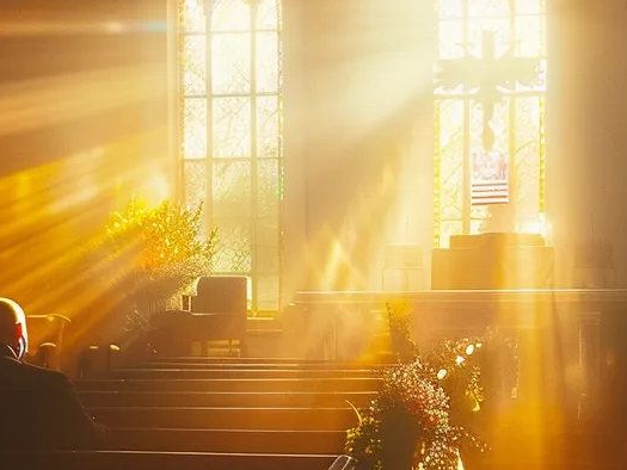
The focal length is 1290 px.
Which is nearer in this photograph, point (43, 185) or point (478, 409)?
point (478, 409)

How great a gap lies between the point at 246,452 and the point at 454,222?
9.21 m

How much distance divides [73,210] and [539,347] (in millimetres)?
5737

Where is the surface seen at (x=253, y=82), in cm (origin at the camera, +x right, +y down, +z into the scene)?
(-63, -158, 1346)

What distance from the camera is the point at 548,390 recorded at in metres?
8.69

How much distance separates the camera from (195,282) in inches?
485

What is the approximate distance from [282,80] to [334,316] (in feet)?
13.3

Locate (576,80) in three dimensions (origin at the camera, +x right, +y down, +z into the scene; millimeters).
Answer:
(2537, -1488, 12599)

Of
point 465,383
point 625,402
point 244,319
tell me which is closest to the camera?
point 465,383

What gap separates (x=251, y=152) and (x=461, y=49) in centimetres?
238

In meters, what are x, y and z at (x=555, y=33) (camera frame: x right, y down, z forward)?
(2.36, -1.95, 12.72)

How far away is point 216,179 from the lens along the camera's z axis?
1345 centimetres

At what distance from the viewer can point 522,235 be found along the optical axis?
10678 mm

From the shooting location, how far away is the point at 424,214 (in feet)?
42.7

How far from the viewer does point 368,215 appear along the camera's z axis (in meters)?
12.9

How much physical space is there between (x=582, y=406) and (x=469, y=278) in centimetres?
231

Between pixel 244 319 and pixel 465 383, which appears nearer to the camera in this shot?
pixel 465 383

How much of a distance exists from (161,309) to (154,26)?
3220 millimetres

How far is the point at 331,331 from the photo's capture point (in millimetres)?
9849

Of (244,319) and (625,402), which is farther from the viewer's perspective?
(244,319)

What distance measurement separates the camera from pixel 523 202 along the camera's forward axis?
508 inches

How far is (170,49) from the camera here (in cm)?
1349

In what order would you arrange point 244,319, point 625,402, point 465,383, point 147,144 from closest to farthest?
point 465,383
point 625,402
point 244,319
point 147,144
